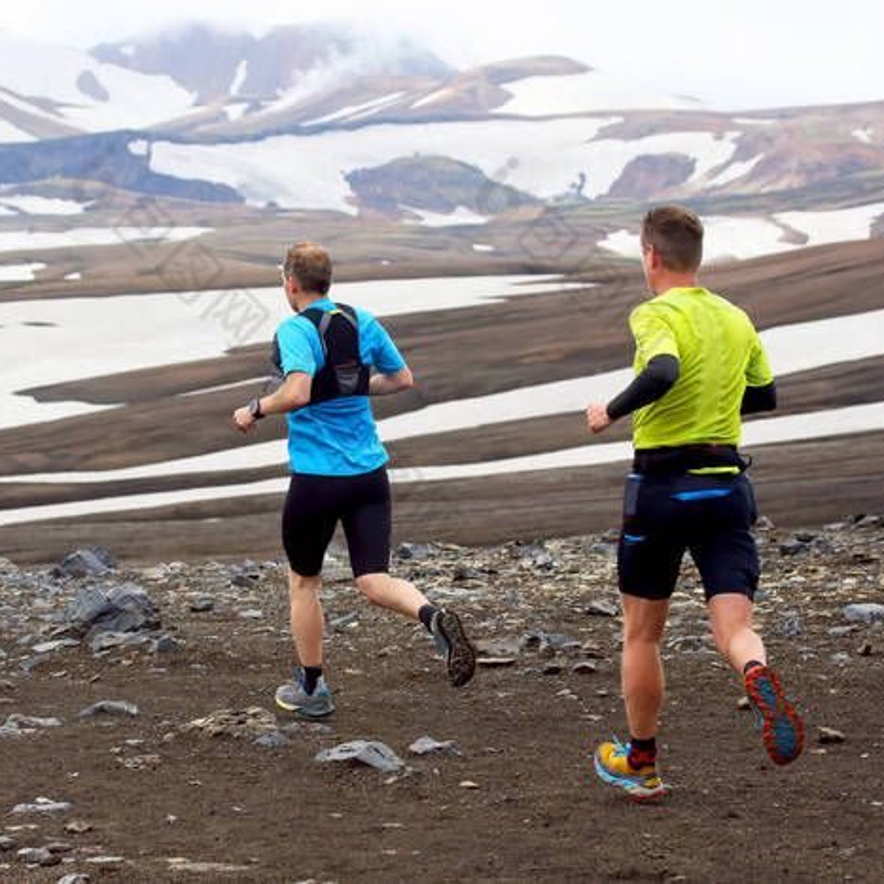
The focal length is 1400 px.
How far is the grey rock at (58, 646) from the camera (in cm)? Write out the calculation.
Edges: (32, 649), (78, 641)
Real size ≈ 36.7 cm
Size in the image = √((78 − 32)² + (649 − 641)²) = 47 px
Distance = focal length × real size ÷ size in the image = 1400 × 36.7 ÷ 47 = 1093.2 cm
